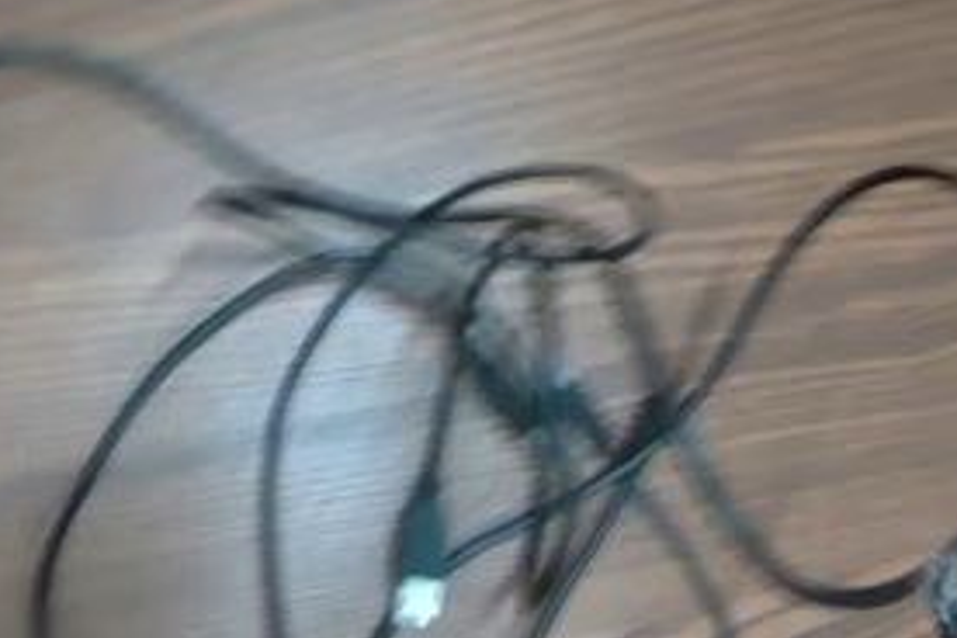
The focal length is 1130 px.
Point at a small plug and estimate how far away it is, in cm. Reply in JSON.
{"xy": [421, 532], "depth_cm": 38.0}
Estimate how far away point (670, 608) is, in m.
0.395
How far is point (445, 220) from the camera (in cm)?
41.4
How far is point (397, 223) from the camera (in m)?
0.410
